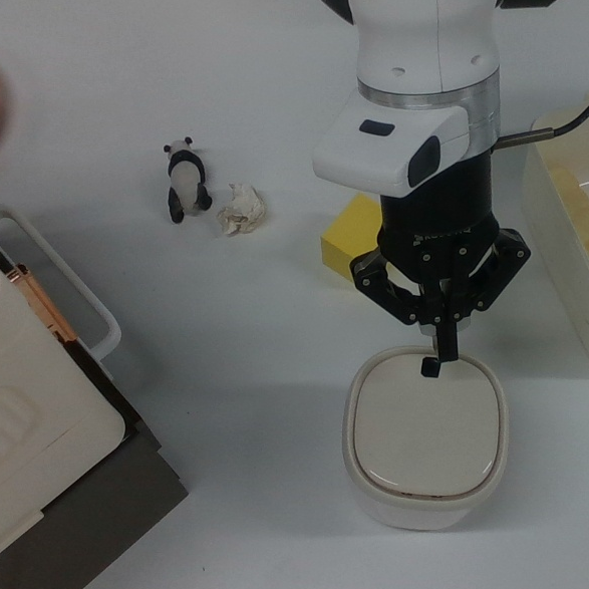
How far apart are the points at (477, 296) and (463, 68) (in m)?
0.189
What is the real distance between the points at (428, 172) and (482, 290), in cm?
14.6
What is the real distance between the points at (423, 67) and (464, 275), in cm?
16.8
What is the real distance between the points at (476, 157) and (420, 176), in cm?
7.1
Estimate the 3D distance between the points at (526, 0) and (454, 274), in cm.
19.0
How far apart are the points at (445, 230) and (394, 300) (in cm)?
8.0
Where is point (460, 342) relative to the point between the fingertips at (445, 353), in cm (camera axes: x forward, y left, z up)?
-1.2, -1.0, 0.9
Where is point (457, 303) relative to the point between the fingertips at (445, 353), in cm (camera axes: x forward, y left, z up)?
-4.0, -0.6, 3.9
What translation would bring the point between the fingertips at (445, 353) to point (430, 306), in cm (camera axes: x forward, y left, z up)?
-4.2, 1.3, 3.7
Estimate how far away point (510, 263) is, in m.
0.628
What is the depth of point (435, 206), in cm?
56.3
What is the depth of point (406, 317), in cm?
63.9
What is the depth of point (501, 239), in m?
0.625
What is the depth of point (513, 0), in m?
0.591
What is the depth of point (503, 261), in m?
0.627
